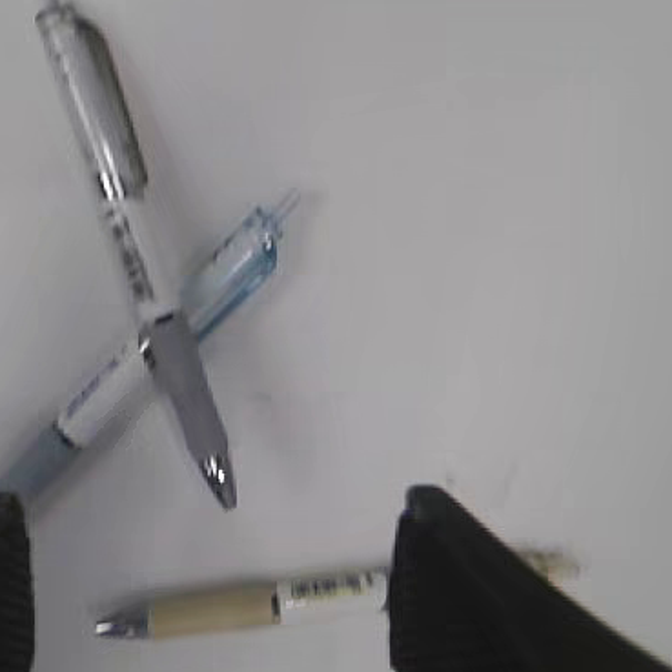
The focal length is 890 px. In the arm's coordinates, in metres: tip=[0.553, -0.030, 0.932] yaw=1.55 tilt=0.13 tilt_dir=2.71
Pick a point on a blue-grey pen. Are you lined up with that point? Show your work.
Blue-grey pen: at (77, 48)
Where the gripper would land: (174, 282)
Gap right in the picture: about -0.024 m
Gap up in the picture: about 0.060 m
Picture right, in the arm's axes = (cos(yaw), sin(yaw)) = (cos(1.55), sin(1.55)) = (0.021, 1.000)
Picture up, in the arm's axes = (-sin(yaw), cos(yaw)) = (-1.000, 0.021)
Move = gap right * picture right + gap up * picture up = -0.024 * (0.021, 1.000) + 0.060 * (-1.000, 0.021) = (-0.061, -0.023) m
Goal = tip + move = (0.553, -0.030) + (-0.061, -0.023) = (0.492, -0.053) m
Distance to move = sqrt((-0.061)^2 + (-0.023)^2) = 0.065 m
Lined up (within 0.02 m)? 0.065 >= 0.02, so no
